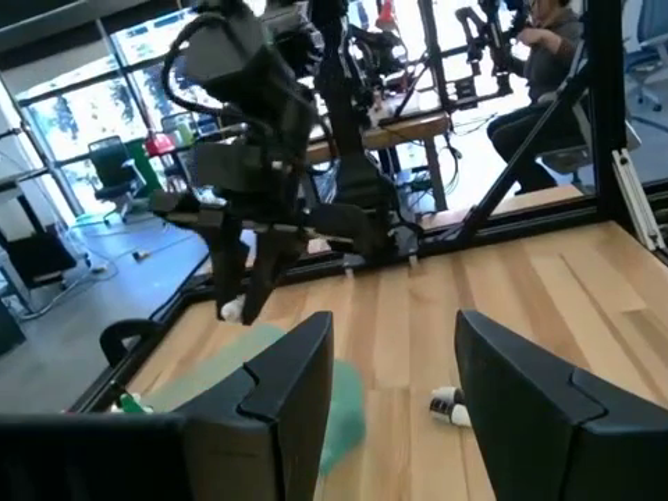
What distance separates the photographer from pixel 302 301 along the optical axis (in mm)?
719

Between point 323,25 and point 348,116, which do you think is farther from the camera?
point 348,116

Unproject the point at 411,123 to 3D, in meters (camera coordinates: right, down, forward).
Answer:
(0.332, -0.545, 1.920)

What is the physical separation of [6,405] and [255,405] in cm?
299.5

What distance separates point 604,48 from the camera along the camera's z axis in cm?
57.0

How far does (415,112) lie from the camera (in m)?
2.025

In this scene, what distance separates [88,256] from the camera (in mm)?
4265

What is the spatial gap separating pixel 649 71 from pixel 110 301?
16.003 ft

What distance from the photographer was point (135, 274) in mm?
3719

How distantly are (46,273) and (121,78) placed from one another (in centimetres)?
209.4

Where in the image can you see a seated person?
(542, 70)

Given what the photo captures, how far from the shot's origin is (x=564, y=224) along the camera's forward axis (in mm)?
681

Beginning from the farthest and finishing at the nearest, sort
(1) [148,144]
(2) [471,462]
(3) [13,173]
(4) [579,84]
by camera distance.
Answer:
1. (1) [148,144]
2. (3) [13,173]
3. (4) [579,84]
4. (2) [471,462]

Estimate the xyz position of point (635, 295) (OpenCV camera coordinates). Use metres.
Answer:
(0.344, 0.052, 0.493)

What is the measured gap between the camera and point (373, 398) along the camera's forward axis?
472 mm

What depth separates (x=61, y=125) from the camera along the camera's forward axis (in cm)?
463.6

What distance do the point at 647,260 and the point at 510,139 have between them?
6.349 ft

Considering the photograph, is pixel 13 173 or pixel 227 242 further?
pixel 13 173
